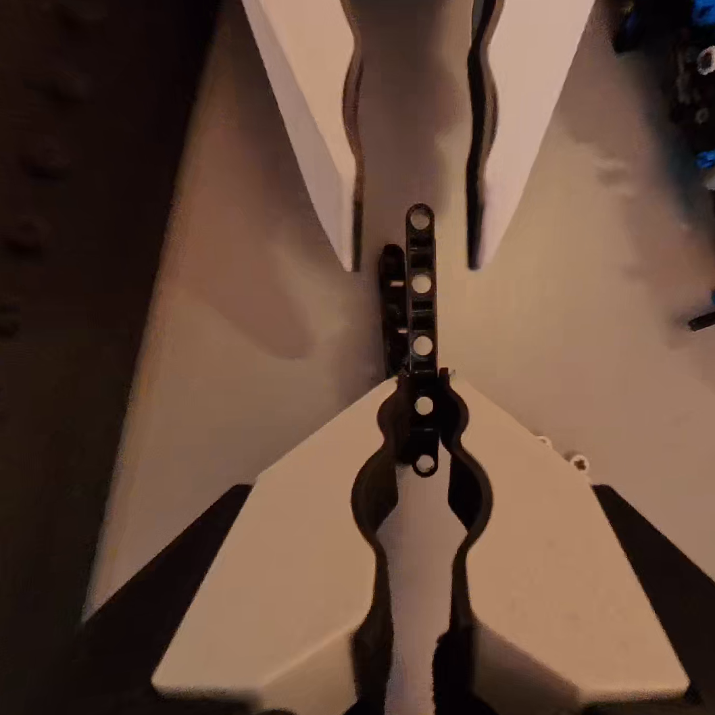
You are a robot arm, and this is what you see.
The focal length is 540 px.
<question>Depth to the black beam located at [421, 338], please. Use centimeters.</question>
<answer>15 centimeters.</answer>
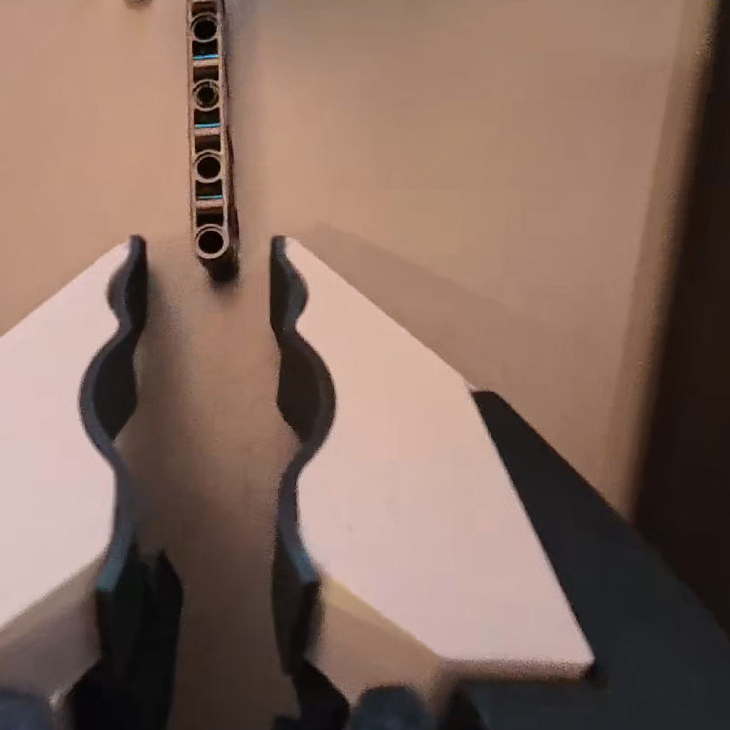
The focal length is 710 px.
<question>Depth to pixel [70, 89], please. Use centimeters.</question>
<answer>15 centimeters.</answer>
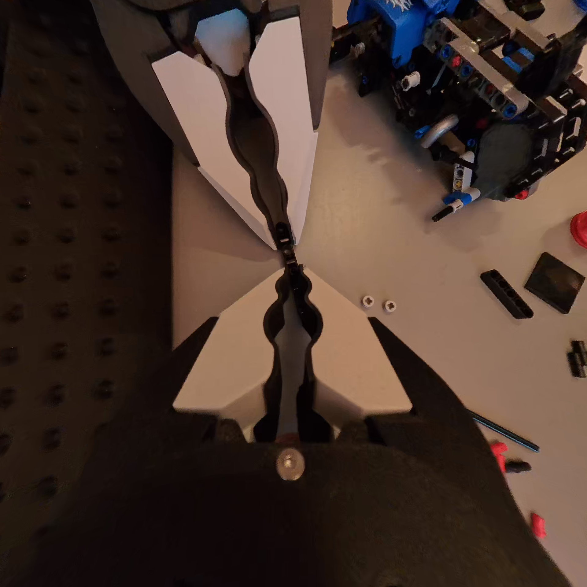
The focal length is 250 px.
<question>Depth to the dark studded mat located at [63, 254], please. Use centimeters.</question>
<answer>14 centimeters.</answer>
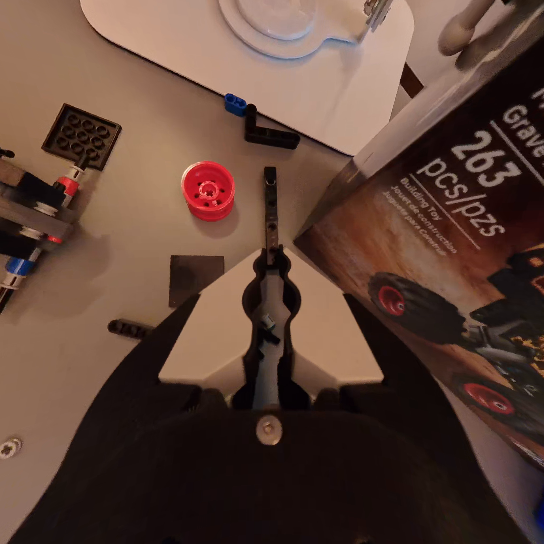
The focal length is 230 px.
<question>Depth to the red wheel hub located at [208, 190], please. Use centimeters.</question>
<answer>14 centimeters.</answer>
